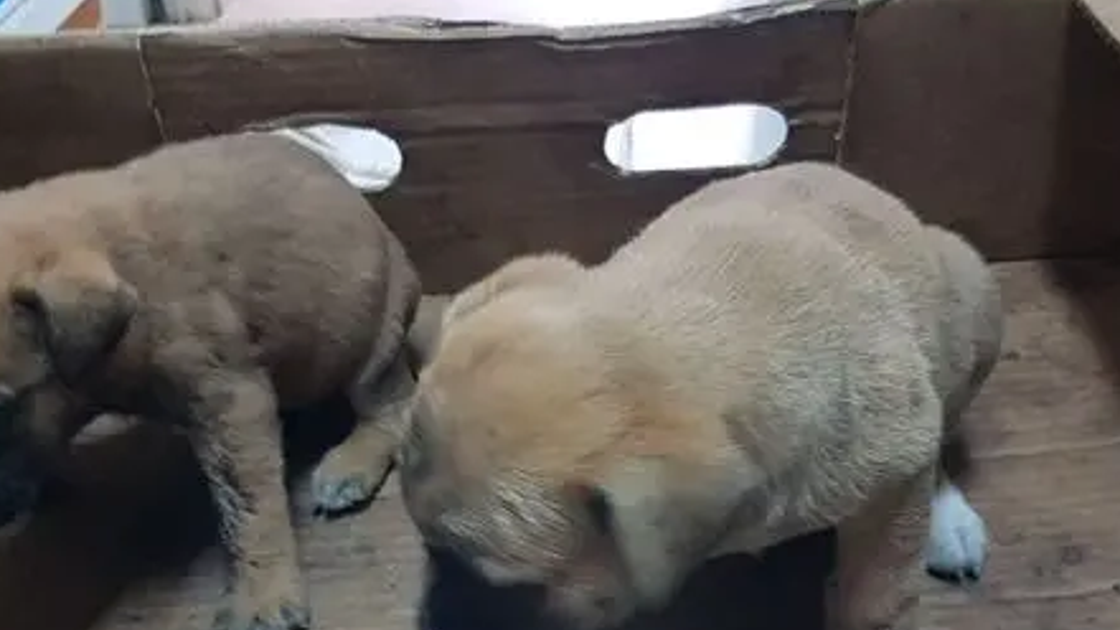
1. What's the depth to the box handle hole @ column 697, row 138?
Approximately 140.3 cm.
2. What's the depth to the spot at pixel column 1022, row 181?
Approximately 100.4 cm.
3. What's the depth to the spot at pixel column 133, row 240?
Approximately 83.6 cm.
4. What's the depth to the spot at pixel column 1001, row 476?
Approximately 92.4 cm.
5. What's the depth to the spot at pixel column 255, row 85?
Approximately 98.1 cm.
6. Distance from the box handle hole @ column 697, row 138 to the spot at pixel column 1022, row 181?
Straight line: 41.5 cm.
